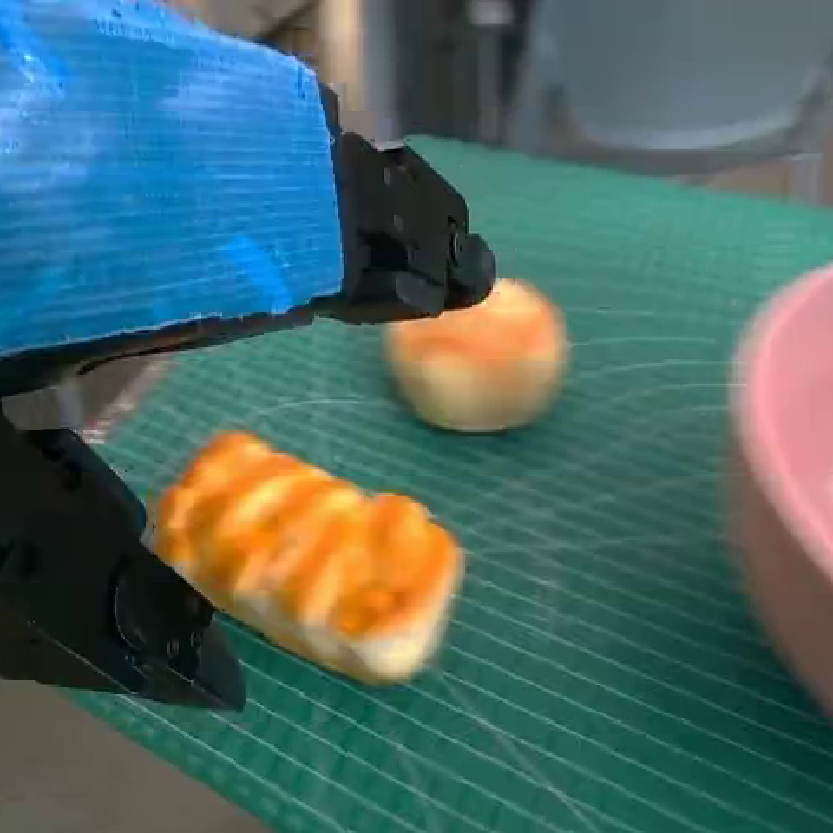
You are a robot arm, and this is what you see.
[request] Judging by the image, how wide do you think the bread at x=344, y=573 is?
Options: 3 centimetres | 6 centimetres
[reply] 6 centimetres
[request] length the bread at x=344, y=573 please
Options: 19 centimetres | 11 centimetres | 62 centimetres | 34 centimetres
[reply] 11 centimetres
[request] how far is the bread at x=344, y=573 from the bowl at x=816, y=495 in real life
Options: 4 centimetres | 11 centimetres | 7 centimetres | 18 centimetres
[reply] 18 centimetres
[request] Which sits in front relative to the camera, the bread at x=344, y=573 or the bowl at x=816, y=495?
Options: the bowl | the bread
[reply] the bread
